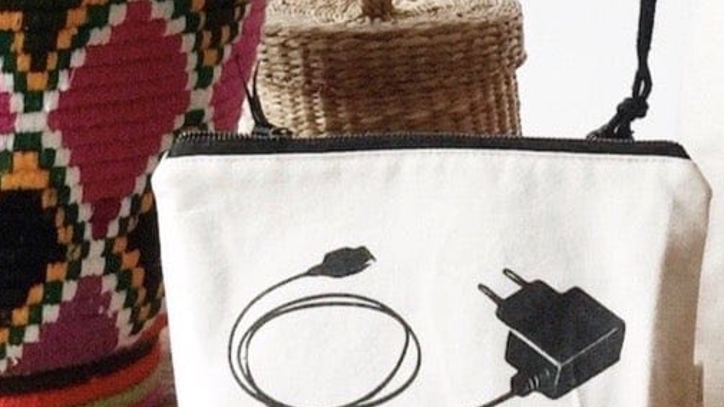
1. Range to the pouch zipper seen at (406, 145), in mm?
1078 mm
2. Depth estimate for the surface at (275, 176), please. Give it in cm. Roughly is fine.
108 cm
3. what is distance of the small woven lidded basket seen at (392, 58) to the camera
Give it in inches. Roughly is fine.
53 in
